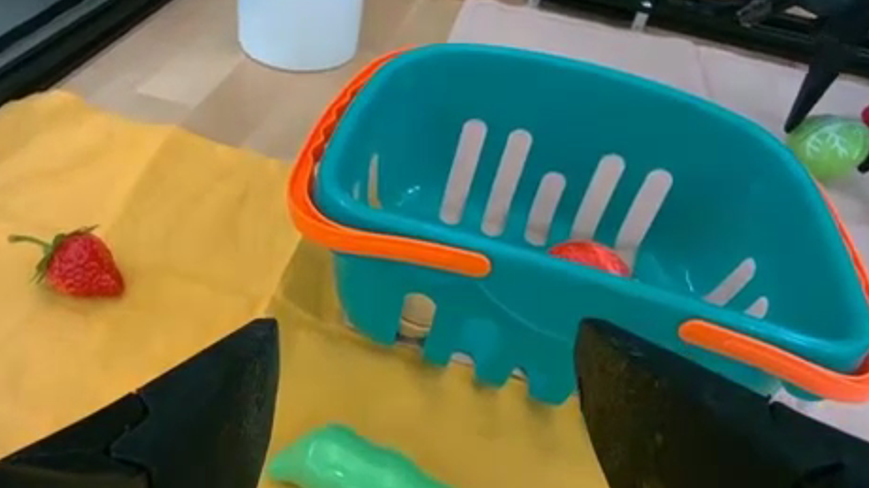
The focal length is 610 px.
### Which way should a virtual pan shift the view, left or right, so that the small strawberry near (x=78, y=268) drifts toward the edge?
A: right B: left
A

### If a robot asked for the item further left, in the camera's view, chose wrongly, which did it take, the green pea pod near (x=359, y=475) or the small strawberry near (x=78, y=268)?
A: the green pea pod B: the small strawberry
A

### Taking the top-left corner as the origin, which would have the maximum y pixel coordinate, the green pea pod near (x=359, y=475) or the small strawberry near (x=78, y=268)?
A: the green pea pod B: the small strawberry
A

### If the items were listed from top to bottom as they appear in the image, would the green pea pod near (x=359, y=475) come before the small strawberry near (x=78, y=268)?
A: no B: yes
A

